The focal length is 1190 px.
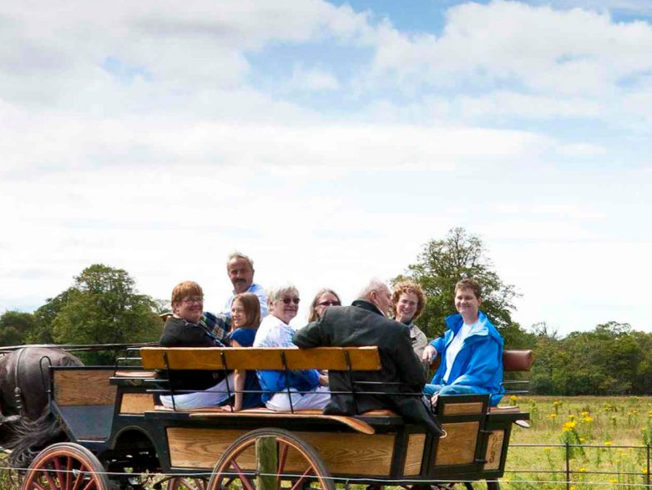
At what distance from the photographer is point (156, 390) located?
9023 mm

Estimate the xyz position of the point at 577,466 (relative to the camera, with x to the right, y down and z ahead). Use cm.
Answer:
(373, 328, 1780)

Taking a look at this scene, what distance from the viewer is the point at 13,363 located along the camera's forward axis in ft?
35.2

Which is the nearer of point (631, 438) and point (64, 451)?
point (64, 451)

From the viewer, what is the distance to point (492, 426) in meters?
8.86

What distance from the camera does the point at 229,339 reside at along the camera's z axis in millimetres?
9139

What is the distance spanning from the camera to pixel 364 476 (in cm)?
806

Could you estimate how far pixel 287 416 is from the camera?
817 cm

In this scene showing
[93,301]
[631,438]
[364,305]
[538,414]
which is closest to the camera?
[364,305]

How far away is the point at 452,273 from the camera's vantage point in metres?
55.5

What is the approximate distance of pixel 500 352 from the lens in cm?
902

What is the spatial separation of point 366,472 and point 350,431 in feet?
0.98

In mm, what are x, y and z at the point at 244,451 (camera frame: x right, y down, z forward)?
(-580, 1467, 8390)

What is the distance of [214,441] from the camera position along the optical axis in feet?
28.4

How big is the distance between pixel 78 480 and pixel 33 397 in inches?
54.9

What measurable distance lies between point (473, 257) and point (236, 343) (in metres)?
48.6

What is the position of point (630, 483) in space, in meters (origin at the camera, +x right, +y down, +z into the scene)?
(3.95, 3.10, 15.58)

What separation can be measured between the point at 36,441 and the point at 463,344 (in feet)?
12.5

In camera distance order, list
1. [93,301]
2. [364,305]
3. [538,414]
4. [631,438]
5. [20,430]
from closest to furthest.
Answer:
[364,305] < [20,430] < [631,438] < [538,414] < [93,301]

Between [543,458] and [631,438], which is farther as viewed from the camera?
[631,438]

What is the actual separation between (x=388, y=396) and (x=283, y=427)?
32.2 inches

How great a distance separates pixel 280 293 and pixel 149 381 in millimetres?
1289
